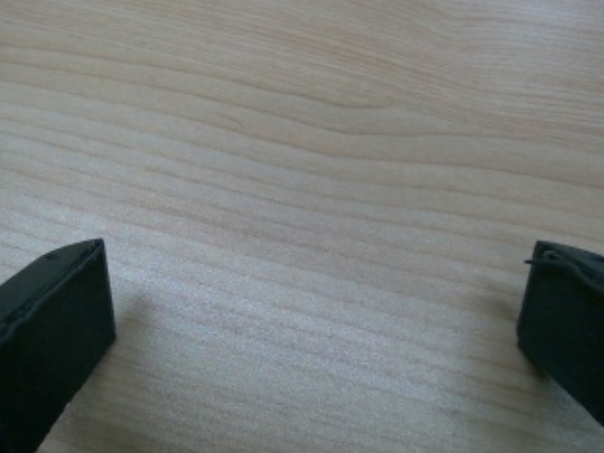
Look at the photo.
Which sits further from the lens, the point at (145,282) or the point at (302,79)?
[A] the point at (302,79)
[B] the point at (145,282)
A

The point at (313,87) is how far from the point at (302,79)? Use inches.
0.2 inches

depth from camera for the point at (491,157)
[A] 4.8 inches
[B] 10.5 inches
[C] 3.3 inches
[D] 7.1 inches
A

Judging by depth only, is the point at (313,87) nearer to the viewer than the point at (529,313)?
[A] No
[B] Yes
A

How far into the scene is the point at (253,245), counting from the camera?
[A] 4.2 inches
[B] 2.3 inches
A

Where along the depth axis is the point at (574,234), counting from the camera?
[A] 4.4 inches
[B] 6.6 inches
A

